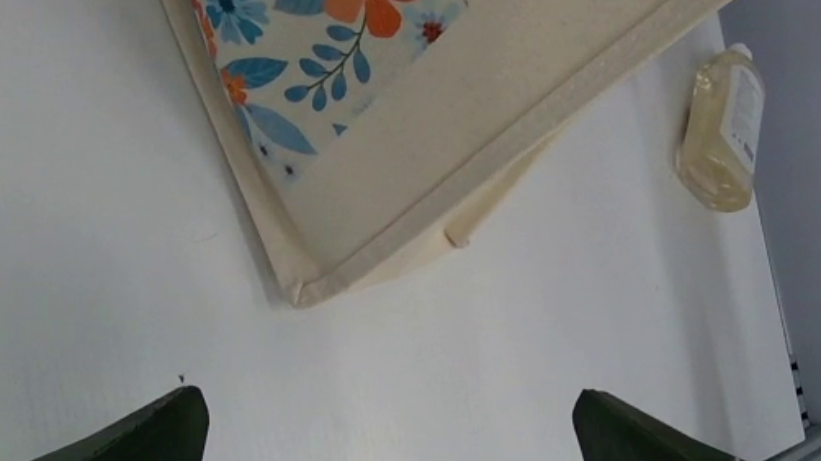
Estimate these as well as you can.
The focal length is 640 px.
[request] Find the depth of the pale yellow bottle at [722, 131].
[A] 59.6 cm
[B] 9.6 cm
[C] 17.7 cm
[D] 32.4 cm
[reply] A
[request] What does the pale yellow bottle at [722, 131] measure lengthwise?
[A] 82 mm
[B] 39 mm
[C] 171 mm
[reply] C
